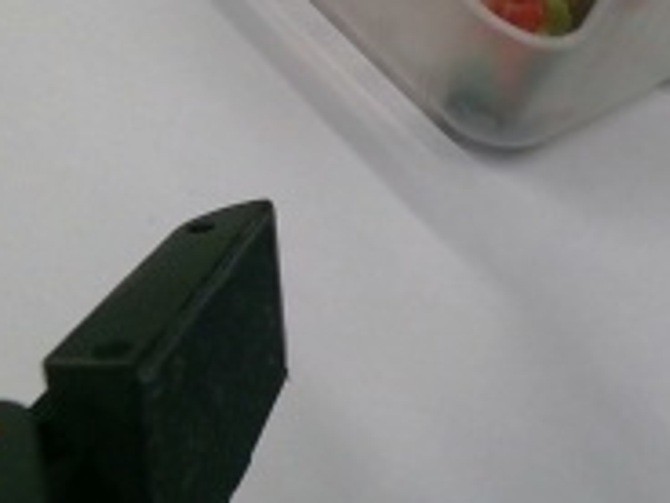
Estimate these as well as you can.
> distance camera the spot at (482,413)
19.0 cm
> Of the spot at (202,450) and the spot at (376,501), which one is farther from the camera?
The spot at (376,501)
> Give me the depth of the spot at (60,114).
22.8 cm
> From the camera, how far is the spot at (526,82)?
21.0 cm
> Tell me which of the spot at (172,304) and the spot at (333,428) is more distant from the lens.
The spot at (333,428)
> Between the spot at (482,413) and the spot at (333,428), how far is it?
3.6 cm
> Distance, the spot at (172,304) to the spot at (376,501)?
10.9 cm
> If you measured straight from the spot at (60,114) to the spot at (526,82) with a ruler, what would you get?
12.6 cm
